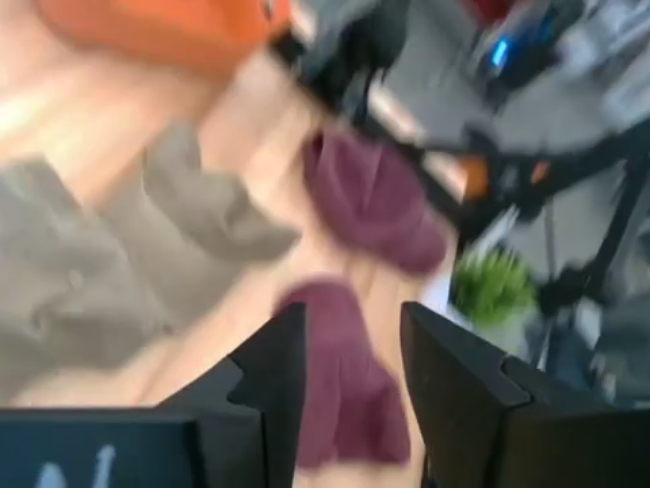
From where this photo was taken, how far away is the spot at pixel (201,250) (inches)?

16.0

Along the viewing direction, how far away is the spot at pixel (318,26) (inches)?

31.6

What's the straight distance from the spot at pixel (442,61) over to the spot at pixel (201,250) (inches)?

143.5

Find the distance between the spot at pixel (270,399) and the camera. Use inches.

2.5

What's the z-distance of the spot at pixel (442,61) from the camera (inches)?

140.3

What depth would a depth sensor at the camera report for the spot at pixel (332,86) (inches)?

27.9

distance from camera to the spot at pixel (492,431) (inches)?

2.5

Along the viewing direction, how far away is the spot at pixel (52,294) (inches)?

11.7

